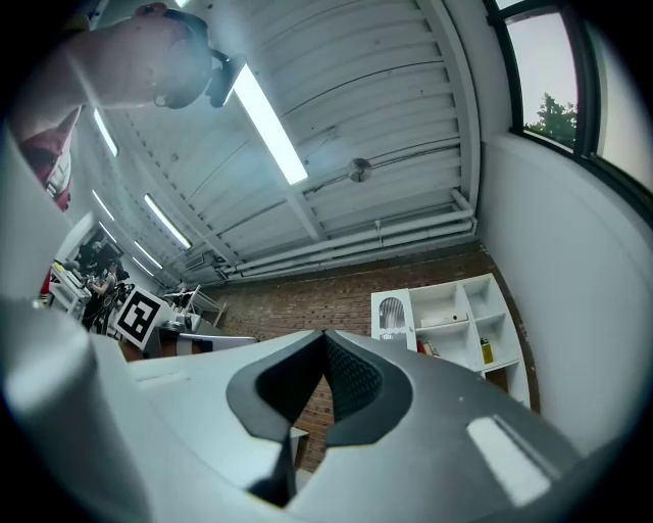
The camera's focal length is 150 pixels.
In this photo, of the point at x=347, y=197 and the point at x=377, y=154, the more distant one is the point at x=347, y=197.
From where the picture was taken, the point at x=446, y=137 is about 1.02 m away.
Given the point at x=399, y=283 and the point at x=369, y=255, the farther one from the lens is the point at x=369, y=255.
